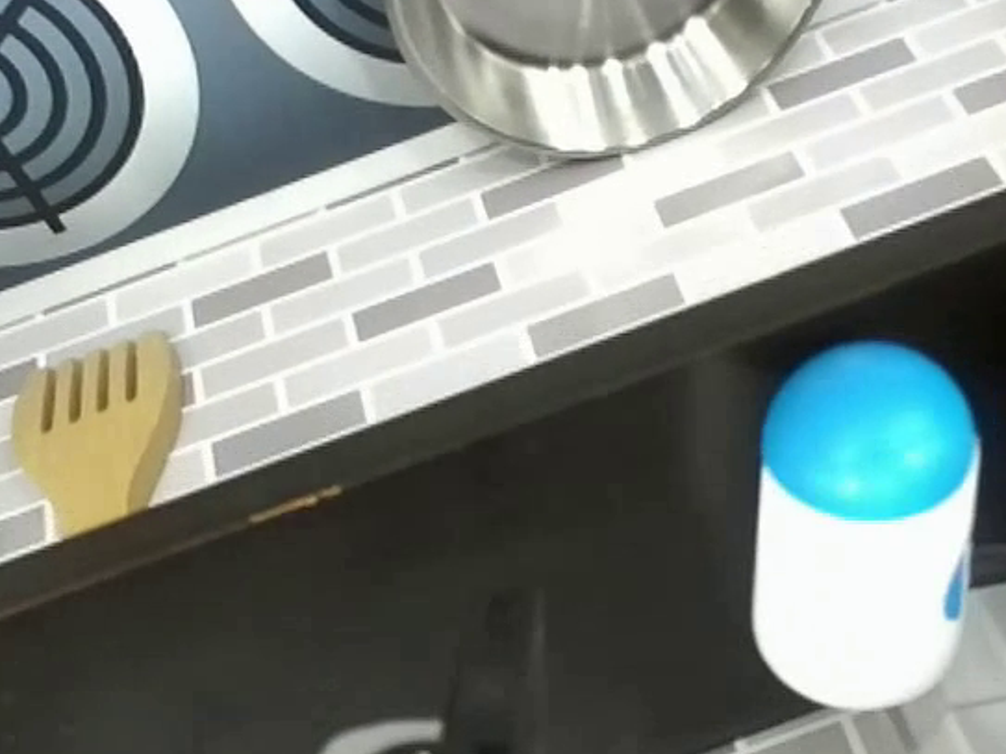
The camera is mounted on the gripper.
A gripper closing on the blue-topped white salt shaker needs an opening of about 2.8cm.
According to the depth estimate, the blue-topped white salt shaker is 17.2cm from the camera.
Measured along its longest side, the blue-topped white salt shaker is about 5.4cm.
